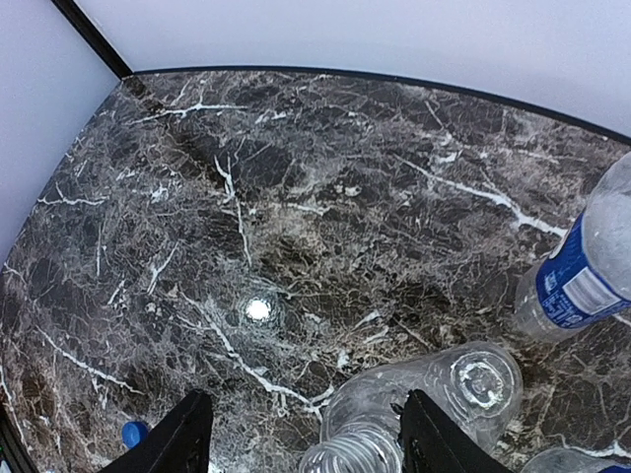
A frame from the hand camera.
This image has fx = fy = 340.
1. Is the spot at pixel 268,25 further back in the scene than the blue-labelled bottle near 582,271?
Yes
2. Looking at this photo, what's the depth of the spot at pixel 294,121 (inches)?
About 15.9 in
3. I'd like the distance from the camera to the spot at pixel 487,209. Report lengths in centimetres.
About 28.6 cm
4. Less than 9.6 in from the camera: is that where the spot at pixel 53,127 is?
No
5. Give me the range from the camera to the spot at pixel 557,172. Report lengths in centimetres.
About 27.5 cm
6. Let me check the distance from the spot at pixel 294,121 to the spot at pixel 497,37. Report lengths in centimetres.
About 26.5 cm
